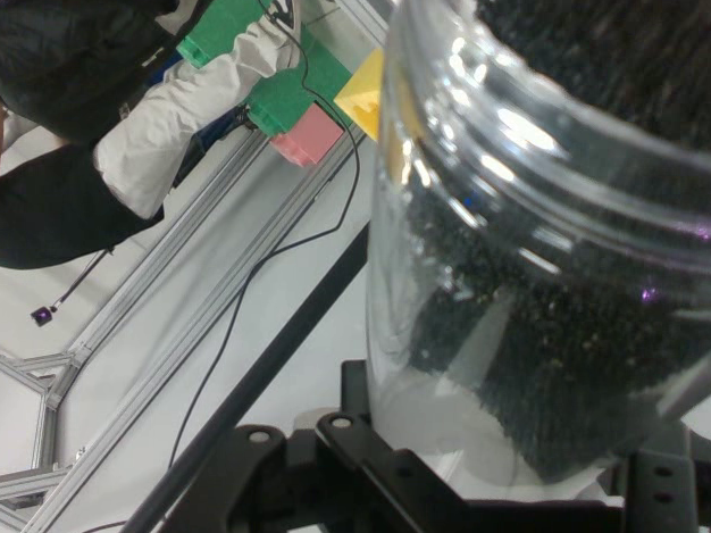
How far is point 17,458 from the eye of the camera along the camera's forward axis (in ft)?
8.31

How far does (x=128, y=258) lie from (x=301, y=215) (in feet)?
4.13

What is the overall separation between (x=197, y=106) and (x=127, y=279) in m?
1.23

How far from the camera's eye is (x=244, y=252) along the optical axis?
6.794 ft

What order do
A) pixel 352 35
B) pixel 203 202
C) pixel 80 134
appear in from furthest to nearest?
pixel 203 202
pixel 352 35
pixel 80 134

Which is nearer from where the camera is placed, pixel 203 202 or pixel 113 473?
pixel 113 473

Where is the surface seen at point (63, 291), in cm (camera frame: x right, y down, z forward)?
(-123.5, 10.6, 292.3)

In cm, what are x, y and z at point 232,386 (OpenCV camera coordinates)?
(-30.3, 29.7, 169.1)

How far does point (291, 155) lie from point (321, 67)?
0.27 meters

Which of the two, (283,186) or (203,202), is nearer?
(283,186)

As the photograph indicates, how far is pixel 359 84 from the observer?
0.76 m

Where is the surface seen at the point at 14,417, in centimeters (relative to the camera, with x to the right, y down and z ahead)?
(-129.2, 57.3, 262.3)

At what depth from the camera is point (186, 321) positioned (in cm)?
216.7

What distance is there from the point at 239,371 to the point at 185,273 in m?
0.89

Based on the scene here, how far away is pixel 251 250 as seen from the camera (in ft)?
6.73

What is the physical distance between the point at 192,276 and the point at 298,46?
3.054 ft

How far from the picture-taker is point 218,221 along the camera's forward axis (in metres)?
2.61

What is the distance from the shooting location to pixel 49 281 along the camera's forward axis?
114.22 inches

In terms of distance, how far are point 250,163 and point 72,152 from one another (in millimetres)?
992

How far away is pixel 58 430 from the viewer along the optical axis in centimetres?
250.5

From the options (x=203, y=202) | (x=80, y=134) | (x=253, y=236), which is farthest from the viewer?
(x=203, y=202)

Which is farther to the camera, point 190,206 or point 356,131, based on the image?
point 190,206

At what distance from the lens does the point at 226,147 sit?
291.8cm
